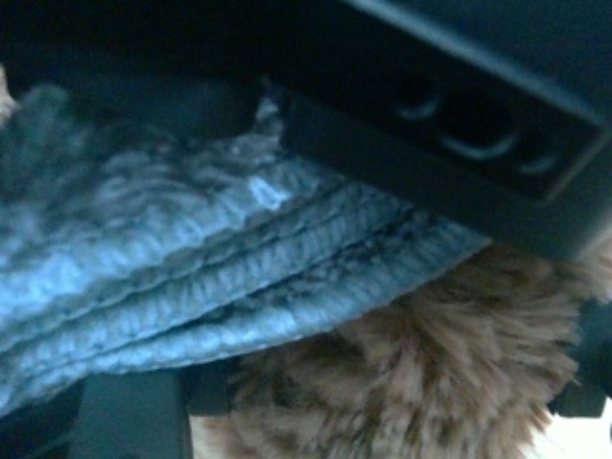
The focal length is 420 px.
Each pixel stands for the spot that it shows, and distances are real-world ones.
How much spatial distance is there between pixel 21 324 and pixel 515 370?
0.266 feet

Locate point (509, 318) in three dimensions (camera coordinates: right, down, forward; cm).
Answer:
(3.7, 1.6, 7.1)

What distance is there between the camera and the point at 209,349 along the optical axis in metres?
0.07

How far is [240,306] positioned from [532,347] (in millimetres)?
53

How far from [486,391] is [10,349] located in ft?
0.26

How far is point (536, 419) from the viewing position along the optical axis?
7.3 cm

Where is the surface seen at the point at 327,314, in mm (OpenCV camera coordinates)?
(4, 14, 66)

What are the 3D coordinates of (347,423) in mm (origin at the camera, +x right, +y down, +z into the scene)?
(7, 34, 73)

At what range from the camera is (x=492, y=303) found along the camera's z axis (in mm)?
72

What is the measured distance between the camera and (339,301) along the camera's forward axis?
0.07 metres

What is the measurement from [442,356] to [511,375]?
0.046ft

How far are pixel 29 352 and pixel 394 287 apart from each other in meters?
0.06

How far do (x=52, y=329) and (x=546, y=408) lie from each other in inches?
3.37

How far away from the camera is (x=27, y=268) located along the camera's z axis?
0.06 metres

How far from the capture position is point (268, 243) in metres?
0.07

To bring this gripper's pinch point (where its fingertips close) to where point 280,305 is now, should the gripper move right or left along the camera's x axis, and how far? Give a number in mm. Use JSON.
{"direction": "left", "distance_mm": 23}

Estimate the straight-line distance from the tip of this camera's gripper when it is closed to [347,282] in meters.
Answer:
0.05

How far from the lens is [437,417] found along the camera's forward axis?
0.234ft

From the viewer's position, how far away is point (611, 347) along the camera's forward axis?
7.1cm

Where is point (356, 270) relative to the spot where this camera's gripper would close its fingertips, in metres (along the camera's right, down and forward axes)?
(-0.011, 0.000, -0.045)

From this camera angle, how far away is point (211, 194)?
0.199 feet
